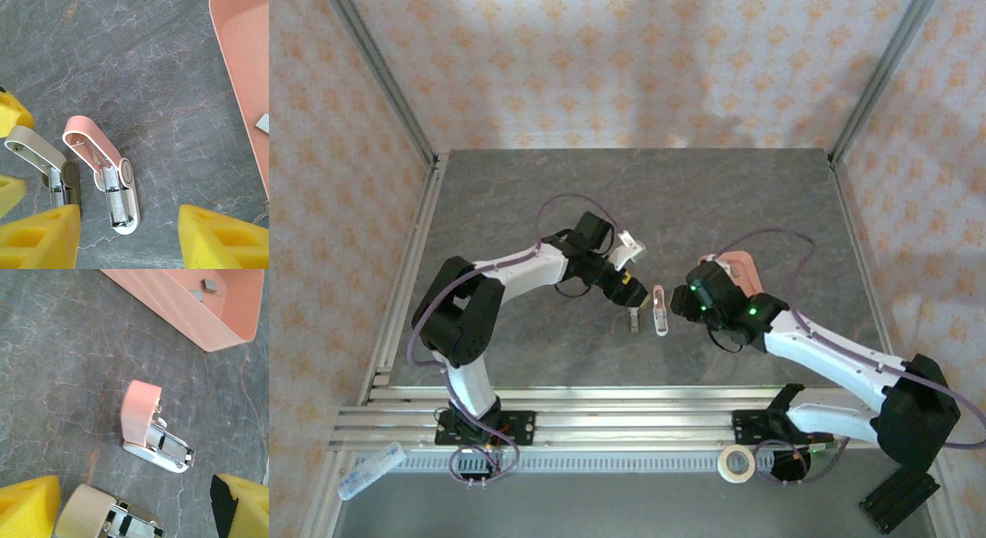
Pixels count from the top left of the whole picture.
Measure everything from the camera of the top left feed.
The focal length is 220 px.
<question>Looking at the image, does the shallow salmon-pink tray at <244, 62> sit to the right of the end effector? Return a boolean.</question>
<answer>True</answer>
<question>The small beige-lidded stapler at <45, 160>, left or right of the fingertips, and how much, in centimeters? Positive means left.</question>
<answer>7.3</answer>
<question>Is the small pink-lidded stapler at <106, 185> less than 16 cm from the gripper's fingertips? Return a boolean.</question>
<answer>True</answer>
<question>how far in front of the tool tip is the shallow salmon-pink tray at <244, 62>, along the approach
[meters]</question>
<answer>0.113</answer>
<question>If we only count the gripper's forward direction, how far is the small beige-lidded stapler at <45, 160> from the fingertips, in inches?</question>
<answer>3.6</answer>
